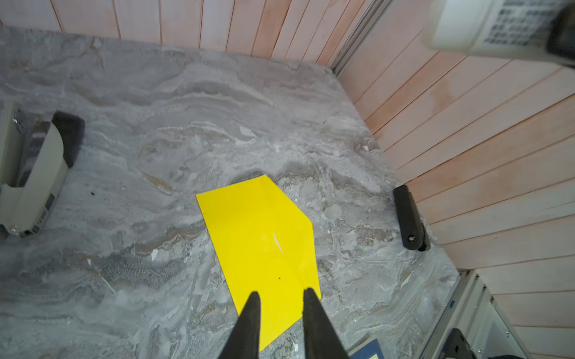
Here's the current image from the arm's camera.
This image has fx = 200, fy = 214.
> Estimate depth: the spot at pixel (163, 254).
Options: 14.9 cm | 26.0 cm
26.0 cm
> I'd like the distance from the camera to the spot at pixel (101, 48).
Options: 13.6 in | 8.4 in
13.6 in
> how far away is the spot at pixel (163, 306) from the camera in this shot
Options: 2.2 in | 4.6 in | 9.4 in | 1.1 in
9.4 in
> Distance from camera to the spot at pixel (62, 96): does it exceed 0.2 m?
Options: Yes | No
Yes
